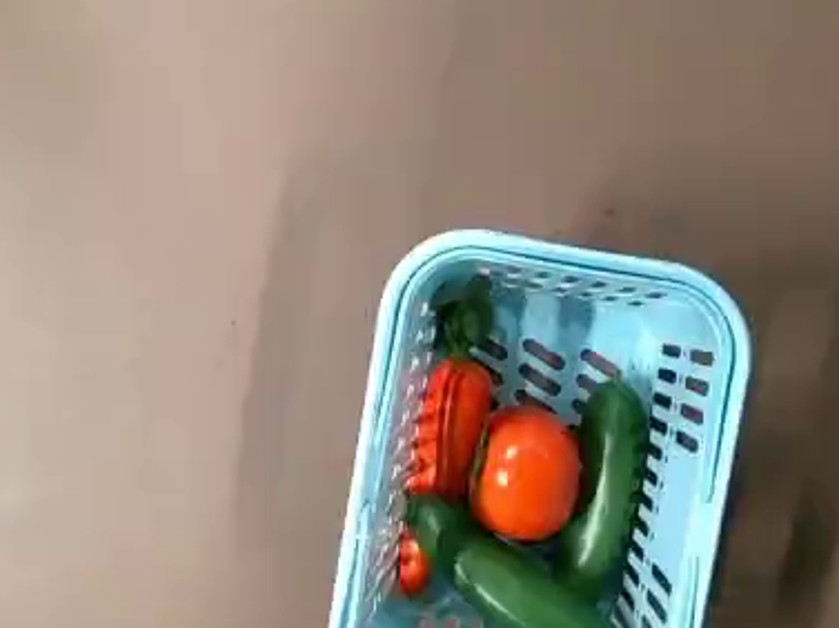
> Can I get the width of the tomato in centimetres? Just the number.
6.5
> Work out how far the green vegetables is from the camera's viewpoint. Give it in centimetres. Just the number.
53.2
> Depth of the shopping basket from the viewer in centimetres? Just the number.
49.1
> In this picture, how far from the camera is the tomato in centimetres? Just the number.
53.4
